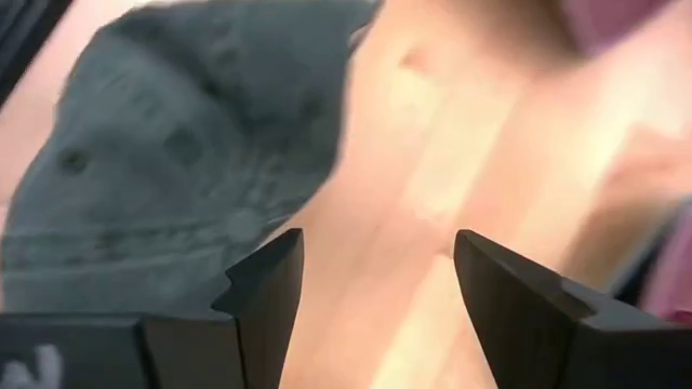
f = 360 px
**How far ahead of the fingertips, along the gripper's axis, is the hat at column 152, row 149? Reply in plain English.**
Projected onto the approach axis, the distance from the fingertips to the hat at column 152, row 149 comes to 3.2cm.

**Looking at the wrist feed, should the fingers be moved up or down to point at the hat at column 152, row 149? Reply in plain English.**
Judging by the wrist camera, the tool tip reaches alignment with the hat at column 152, row 149 by moving up.

**Where is the hat at column 152, row 149 left-right relative to the gripper fingers, and how far? Reply in plain English.**
I need to move sideways to line up with the hat at column 152, row 149, and the move is 8.1cm to the left.

